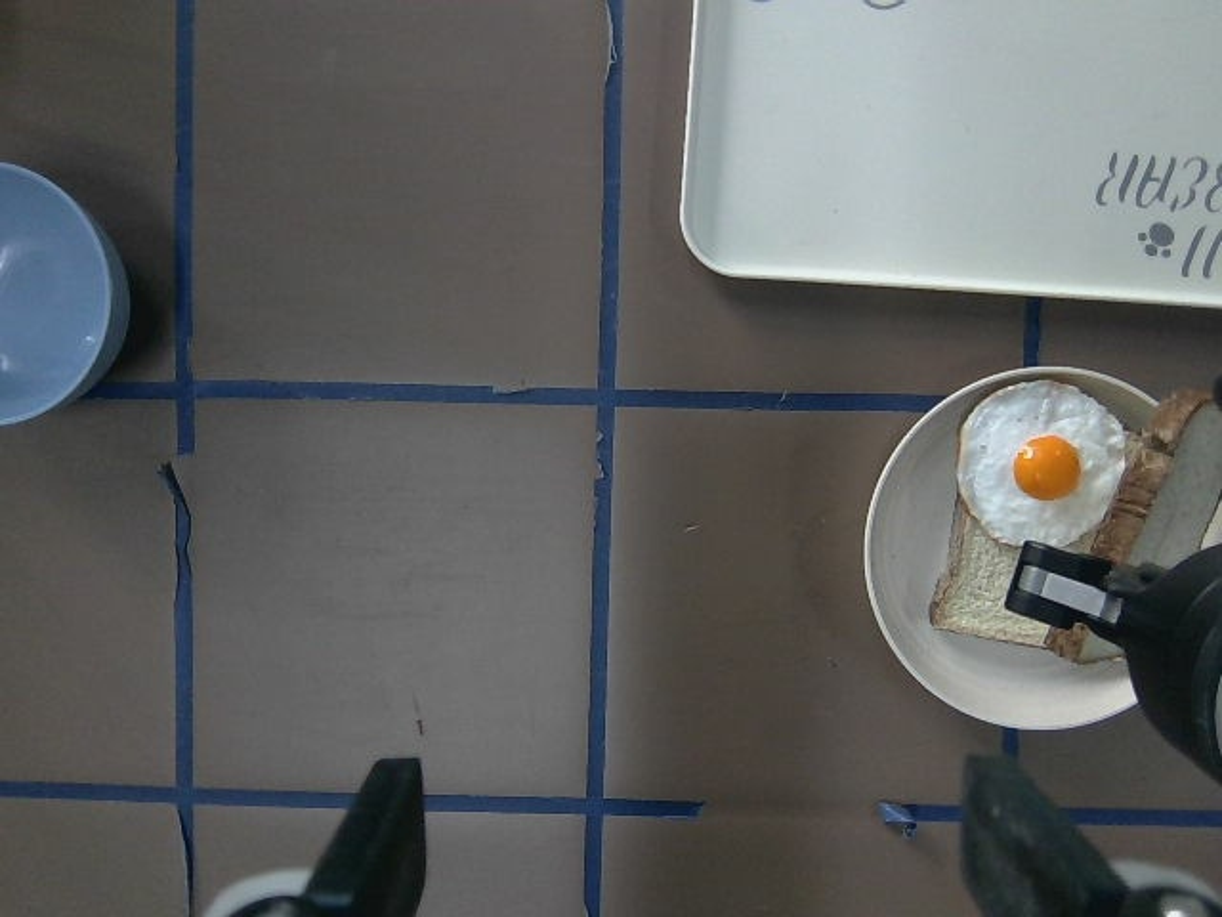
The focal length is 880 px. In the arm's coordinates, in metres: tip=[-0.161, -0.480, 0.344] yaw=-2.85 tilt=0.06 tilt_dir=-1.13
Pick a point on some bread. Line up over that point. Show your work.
Bread: at (969, 597)
Going straight down, the gripper lands at: (643, 531)
Offset right in the image ~ 0.180 m
Offset up in the image ~ -0.035 m
Image right, in the arm's axes = (cos(yaw), sin(yaw)) = (cos(-2.85), sin(-2.85)) = (-0.958, -0.287)
Image up, in the arm's axes = (-sin(yaw), cos(yaw)) = (0.287, -0.958)
Move = offset right * image right + offset up * image up = 0.180 * (-0.958, -0.287) + (-0.035) * (0.287, -0.958) = (-0.182, -0.018) m
New position = tip + move = (-0.161, -0.480) + (-0.182, -0.018) = (-0.343, -0.498) m
Distance to move = sqrt((-0.182)**2 + (-0.018)**2) = 0.183 m
Already lined up (within 0.02 m)? 0.183 >= 0.02, so no
